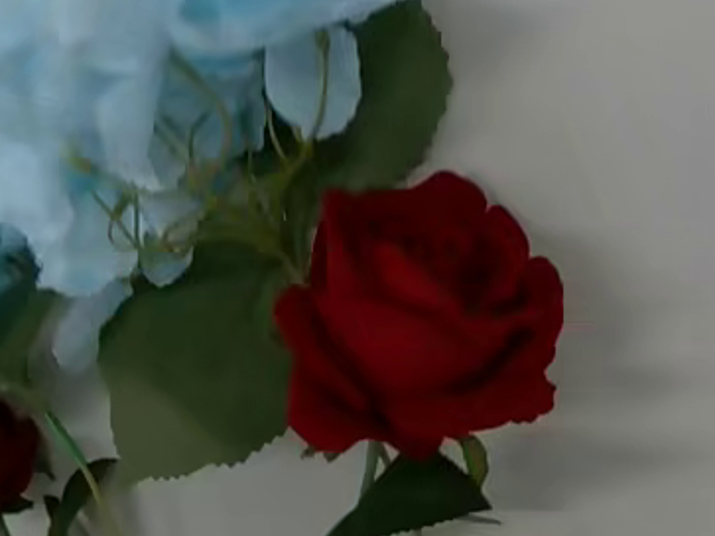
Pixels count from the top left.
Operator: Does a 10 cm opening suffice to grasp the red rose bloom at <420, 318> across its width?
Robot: yes
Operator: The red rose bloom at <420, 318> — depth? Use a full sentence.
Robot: The distance from the camera to the red rose bloom at <420, 318> is 20.4 cm.
